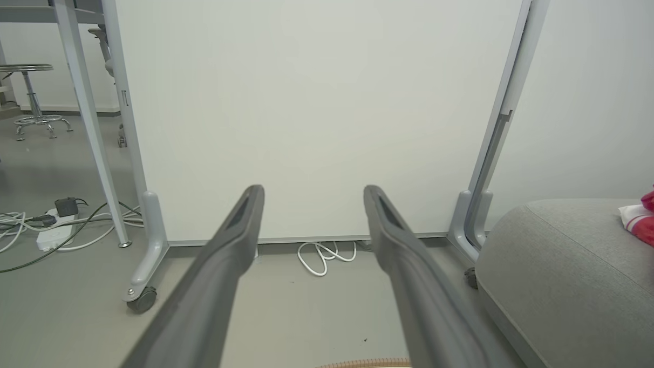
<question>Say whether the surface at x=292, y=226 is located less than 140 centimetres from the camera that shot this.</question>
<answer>Yes</answer>
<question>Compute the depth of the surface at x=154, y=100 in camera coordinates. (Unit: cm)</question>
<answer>Approx. 61.5 centimetres</answer>
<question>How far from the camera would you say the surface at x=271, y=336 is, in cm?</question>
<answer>Approx. 62.4 centimetres</answer>
